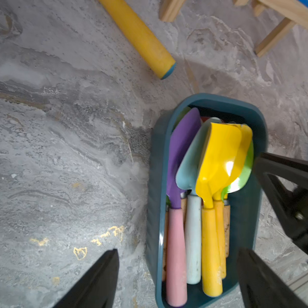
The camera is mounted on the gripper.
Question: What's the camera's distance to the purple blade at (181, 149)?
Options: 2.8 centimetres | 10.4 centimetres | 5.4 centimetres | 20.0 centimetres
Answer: 20.0 centimetres

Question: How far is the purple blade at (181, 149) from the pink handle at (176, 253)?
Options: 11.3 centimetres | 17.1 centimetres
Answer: 11.3 centimetres

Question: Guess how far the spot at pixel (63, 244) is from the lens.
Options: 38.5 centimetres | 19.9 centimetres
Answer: 19.9 centimetres

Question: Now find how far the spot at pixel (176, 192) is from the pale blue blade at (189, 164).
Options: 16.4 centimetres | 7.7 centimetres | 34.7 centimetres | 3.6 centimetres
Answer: 3.6 centimetres

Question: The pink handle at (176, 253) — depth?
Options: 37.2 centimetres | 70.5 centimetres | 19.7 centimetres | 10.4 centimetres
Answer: 19.7 centimetres

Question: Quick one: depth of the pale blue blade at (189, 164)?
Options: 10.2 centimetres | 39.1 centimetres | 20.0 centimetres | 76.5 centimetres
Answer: 20.0 centimetres

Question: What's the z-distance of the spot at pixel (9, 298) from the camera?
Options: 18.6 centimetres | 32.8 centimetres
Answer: 18.6 centimetres

